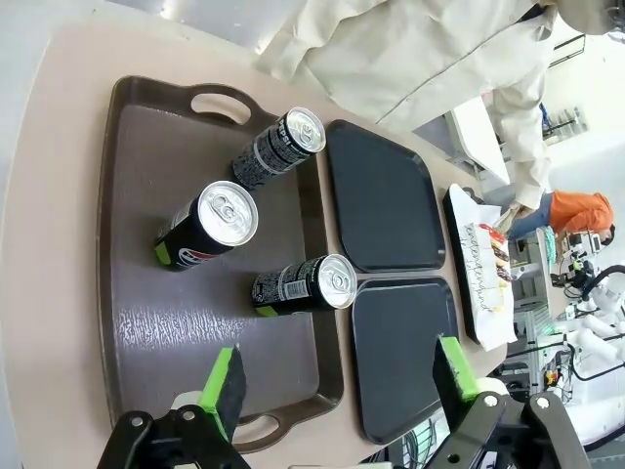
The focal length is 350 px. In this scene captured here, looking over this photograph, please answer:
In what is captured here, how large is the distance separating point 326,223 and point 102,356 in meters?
0.349

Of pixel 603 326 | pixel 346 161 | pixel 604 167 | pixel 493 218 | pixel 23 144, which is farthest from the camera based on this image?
pixel 604 167

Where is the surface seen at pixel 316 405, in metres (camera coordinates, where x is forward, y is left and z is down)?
(0.411, -0.006, 0.207)

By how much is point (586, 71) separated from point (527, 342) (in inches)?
109.98

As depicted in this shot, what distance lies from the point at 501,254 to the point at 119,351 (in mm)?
921

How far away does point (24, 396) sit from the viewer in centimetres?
21.0

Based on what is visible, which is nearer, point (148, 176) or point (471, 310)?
point (148, 176)

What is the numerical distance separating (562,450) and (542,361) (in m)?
2.287

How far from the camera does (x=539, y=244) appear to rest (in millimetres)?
1763

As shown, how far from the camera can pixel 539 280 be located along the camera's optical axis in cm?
193.1

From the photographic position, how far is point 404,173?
0.714 metres

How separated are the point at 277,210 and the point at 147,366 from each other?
0.248 metres

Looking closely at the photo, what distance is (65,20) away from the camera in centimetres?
29.0

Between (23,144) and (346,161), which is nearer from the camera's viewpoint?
(23,144)

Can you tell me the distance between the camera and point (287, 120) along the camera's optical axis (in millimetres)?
334

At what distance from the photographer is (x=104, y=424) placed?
252 millimetres

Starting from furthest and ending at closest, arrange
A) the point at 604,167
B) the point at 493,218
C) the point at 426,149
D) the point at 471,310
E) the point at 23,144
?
the point at 604,167
the point at 493,218
the point at 426,149
the point at 471,310
the point at 23,144

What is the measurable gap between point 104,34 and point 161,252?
0.930 ft

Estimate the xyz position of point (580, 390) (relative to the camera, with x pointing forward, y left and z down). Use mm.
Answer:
(1615, -1684, 947)

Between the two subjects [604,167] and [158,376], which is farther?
[604,167]

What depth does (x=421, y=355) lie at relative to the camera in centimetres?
60.7

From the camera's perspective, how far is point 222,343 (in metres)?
0.357

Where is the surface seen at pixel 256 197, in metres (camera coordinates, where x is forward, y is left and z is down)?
(0.433, 0.070, -0.052)
